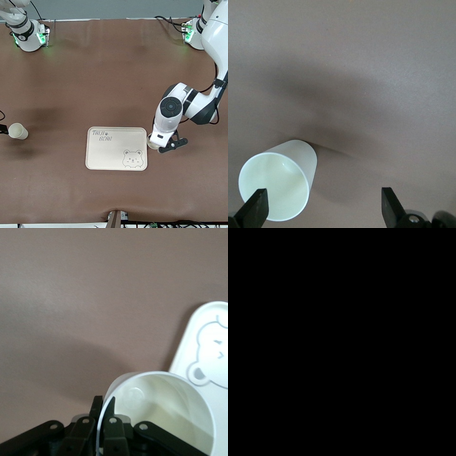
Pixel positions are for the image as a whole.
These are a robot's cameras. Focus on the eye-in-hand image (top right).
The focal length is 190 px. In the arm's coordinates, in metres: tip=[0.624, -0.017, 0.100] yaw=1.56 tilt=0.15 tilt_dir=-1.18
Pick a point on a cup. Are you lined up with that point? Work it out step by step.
Cup: at (279, 185)
Spot straight below the gripper: (338, 151)
Error right in the image: about -0.072 m
Error up in the image: about -0.035 m
Image right, in the arm's axes = (cos(yaw), sin(yaw)) = (cos(1.56), sin(1.56)) = (0.011, 1.000)
Image up, in the arm's axes = (-sin(yaw), cos(yaw)) = (-1.000, 0.011)
Move = error right * image right + error up * image up = -0.072 * (0.011, 1.000) + (-0.035) * (-1.000, 0.011) = (0.034, -0.072) m
Target = tip + move = (0.624, -0.017) + (0.034, -0.072) = (0.658, -0.089) m
Length of the move = sqrt(0.034^2 + (-0.072)^2) = 0.080 m
Lined up (within 0.02 m)? 0.080 >= 0.02, so no
